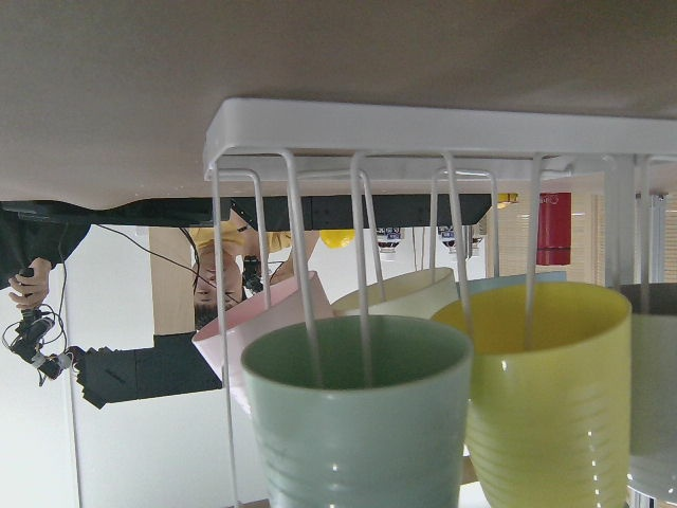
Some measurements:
distance camera to the point at 154,106 = 15 cm
the point at 560,59 observed depth = 12 cm
depth of the point at 394,160 = 30 cm
